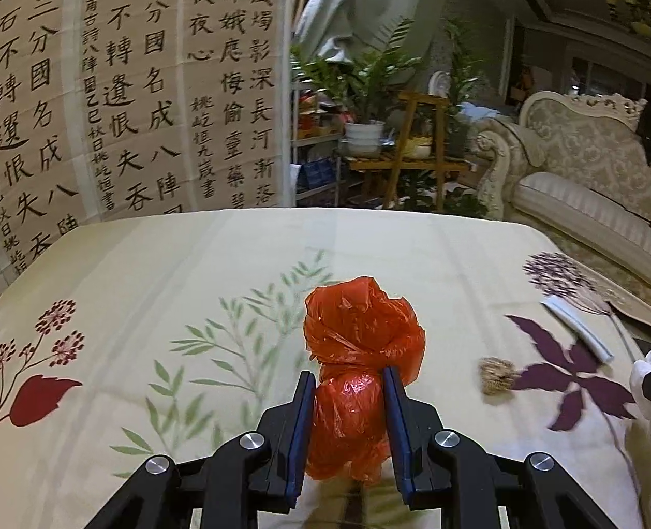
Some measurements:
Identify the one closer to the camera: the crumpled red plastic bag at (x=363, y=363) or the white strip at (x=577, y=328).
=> The crumpled red plastic bag.
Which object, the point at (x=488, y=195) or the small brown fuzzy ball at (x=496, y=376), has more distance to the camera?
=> The point at (x=488, y=195).
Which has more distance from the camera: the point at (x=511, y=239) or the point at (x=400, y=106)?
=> The point at (x=400, y=106).
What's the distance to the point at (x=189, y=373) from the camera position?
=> About 193 mm.
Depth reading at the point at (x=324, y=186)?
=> About 1469 mm.
